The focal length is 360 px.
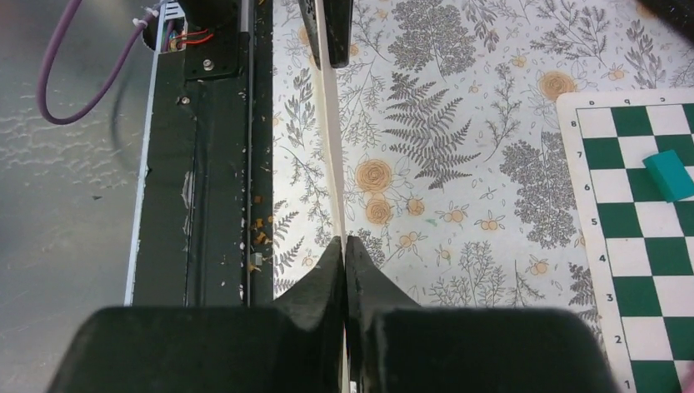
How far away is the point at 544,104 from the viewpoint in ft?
1.333

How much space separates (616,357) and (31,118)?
71.7cm

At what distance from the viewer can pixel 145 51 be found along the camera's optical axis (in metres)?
0.486

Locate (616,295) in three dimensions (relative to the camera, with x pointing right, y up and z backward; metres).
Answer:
(0.255, -0.094, -0.336)

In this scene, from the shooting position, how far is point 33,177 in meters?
0.438

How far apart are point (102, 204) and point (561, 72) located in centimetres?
55.8

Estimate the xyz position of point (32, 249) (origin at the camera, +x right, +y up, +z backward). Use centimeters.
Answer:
(-35.8, -6.0, -40.7)

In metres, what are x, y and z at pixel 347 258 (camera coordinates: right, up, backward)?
(0.000, -0.020, -0.118)

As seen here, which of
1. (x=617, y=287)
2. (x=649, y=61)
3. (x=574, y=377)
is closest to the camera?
(x=574, y=377)

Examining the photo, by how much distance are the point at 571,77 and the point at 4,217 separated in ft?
2.250

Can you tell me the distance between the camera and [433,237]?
0.371m

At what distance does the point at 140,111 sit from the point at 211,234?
19.7 centimetres

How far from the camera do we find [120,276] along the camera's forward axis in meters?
0.386

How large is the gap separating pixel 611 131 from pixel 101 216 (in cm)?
57.9

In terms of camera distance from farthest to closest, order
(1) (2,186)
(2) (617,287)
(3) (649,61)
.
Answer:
1. (1) (2,186)
2. (3) (649,61)
3. (2) (617,287)

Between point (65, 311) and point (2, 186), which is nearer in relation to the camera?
point (65, 311)

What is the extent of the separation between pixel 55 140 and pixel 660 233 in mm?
694

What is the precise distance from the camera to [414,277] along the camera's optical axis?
1.183 feet

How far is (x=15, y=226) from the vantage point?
1.373 feet

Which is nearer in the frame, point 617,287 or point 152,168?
point 617,287

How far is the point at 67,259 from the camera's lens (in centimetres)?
39.9

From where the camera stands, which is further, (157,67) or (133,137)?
(157,67)

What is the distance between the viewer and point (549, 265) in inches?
13.84
